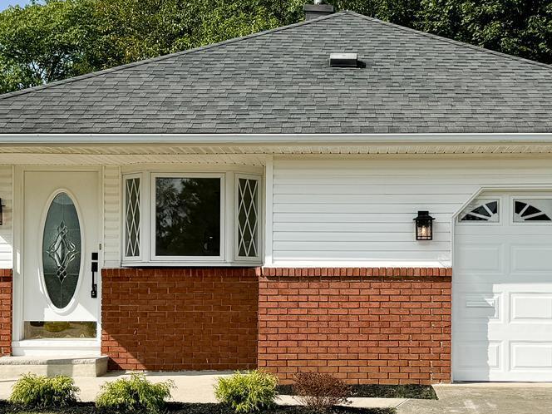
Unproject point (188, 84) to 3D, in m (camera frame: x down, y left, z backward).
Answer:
(-1.60, 1.15, -10.00)

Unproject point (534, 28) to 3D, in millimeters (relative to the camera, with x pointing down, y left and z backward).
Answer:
(-5280, -7692, -23003)

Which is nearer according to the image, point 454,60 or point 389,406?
point 389,406

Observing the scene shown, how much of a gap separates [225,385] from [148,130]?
3.07m

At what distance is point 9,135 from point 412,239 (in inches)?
186

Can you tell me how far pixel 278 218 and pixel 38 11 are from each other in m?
27.1

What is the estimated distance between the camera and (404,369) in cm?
855

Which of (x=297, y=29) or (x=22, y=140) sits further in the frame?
(x=297, y=29)

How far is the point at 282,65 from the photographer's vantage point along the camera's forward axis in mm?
10599

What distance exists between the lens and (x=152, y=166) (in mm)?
9575

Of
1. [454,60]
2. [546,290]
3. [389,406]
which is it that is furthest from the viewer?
[454,60]

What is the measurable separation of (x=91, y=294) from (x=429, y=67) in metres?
5.48

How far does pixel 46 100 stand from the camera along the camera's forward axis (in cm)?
952

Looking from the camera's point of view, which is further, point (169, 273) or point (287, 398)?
point (169, 273)

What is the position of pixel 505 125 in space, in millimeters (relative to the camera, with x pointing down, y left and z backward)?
(-886, -2533, -8453)

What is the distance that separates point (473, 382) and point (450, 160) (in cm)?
260

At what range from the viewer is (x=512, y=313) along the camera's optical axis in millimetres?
8773

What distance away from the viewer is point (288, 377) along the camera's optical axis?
28.1ft

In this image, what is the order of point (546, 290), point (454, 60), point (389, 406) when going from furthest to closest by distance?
point (454, 60) > point (546, 290) > point (389, 406)

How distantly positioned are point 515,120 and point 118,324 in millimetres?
5379

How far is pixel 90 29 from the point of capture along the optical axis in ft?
107

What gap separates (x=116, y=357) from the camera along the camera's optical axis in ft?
31.4

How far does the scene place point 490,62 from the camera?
34.9 feet
